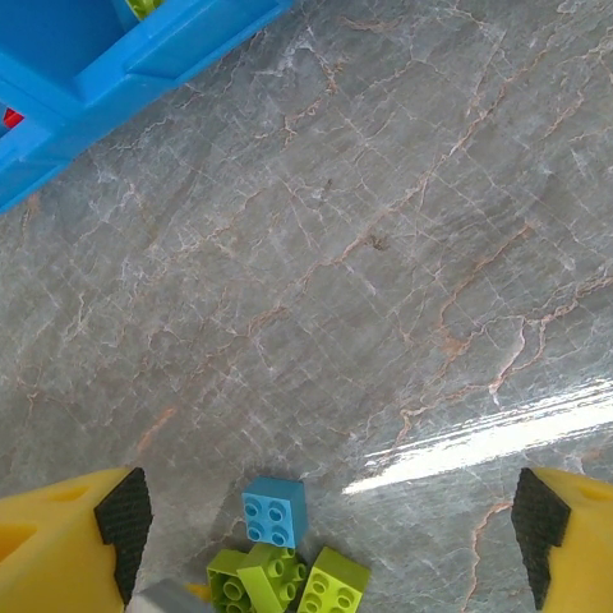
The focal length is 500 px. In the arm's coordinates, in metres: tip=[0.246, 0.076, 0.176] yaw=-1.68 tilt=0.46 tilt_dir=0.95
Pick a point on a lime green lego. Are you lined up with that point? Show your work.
Lime green lego: pixel (339, 580)
Going straight down, the gripper lands at: (466, 302)
Gap right in the picture ≈ -0.059 m
Gap up in the picture ≈ -0.163 m
Picture right, in the arm's axes = (cos(yaw), sin(yaw)) = (cos(-1.68), sin(-1.68)) = (-0.109, -0.994)
Picture up, in the arm's axes = (-sin(yaw), cos(yaw)) = (0.994, -0.109)
Move = gap right * picture right + gap up * picture up = -0.059 * (-0.109, -0.994) + (-0.163) * (0.994, -0.109) = (-0.156, 0.076) m
Goal = tip + move = (0.246, 0.076) + (-0.156, 0.076) = (0.090, 0.152) m
Length of the move = sqrt((-0.156)^2 + 0.076^2) = 0.174 m
Lined up (within 0.02 m)? 0.174 >= 0.02, so no
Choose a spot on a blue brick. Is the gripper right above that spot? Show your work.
Blue brick: pixel (273, 501)
Going straight down, the gripper lands at: (466, 302)
Gap right in the picture ≈ -0.097 m
Gap up in the picture ≈ -0.121 m
Picture right, in the arm's axes = (cos(yaw), sin(yaw)) = (cos(-1.68), sin(-1.68)) = (-0.109, -0.994)
Picture up, in the arm's axes = (-sin(yaw), cos(yaw)) = (0.994, -0.109)
Move = gap right * picture right + gap up * picture up = -0.097 * (-0.109, -0.994) + (-0.121) * (0.994, -0.109) = (-0.110, 0.110) m
Goal = tip + move = (0.246, 0.076) + (-0.110, 0.110) = (0.136, 0.186) m
Length of the move = sqrt((-0.110)^2 + 0.110^2) = 0.156 m
Lined up (within 0.02 m)? 0.156 >= 0.02, so no
